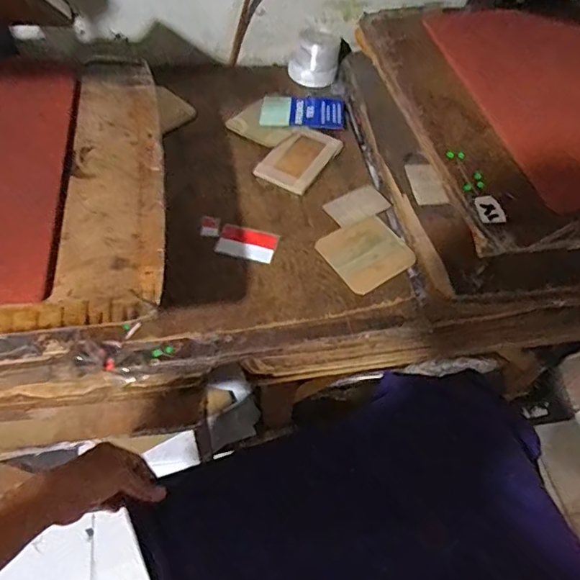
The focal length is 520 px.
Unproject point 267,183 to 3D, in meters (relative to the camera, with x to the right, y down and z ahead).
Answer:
(-0.036, -0.169, 0.829)

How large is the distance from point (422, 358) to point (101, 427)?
0.455m

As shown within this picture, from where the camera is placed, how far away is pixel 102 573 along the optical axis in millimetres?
1259

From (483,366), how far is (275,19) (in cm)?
83.7

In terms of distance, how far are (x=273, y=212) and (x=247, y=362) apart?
0.238 m

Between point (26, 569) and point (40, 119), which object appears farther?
point (26, 569)

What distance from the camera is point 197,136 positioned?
87.2cm

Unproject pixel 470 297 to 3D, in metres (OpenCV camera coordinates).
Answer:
(0.243, 0.010, 0.699)

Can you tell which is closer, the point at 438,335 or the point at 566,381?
the point at 438,335

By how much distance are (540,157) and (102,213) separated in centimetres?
51.1

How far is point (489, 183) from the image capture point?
583 mm

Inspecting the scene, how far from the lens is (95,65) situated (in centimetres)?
73.5

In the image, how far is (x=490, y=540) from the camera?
612 millimetres

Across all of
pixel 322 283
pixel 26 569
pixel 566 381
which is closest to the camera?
pixel 322 283

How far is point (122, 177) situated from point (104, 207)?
46mm

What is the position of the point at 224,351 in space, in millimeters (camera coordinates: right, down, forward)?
(-83, 79, 666)

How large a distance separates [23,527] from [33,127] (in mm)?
463

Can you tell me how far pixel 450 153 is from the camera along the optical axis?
60.7 centimetres

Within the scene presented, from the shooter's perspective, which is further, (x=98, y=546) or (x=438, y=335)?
(x=98, y=546)

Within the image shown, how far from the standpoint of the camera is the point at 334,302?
70.5cm

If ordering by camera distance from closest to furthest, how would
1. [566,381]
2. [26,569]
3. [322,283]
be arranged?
[322,283], [26,569], [566,381]

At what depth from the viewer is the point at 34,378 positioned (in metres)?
0.653

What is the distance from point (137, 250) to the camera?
54.4 cm
